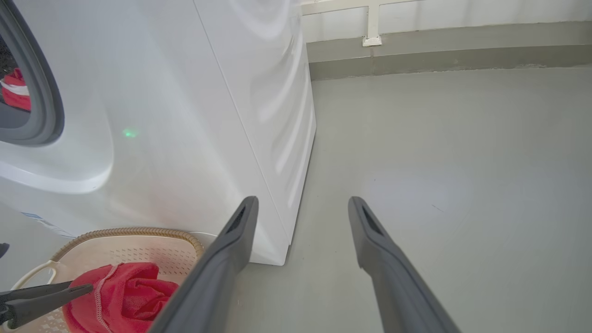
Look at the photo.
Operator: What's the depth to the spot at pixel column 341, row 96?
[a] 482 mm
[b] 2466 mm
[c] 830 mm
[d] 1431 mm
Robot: c
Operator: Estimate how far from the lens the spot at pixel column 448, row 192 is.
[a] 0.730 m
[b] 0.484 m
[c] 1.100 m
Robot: b
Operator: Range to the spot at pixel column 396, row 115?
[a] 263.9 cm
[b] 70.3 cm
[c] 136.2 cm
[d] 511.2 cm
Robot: b
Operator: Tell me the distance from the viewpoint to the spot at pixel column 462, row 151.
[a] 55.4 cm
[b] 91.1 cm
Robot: a
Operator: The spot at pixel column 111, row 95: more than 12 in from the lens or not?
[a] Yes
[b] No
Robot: b
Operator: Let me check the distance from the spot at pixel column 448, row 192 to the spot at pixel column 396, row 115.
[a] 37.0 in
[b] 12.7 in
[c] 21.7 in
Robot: b
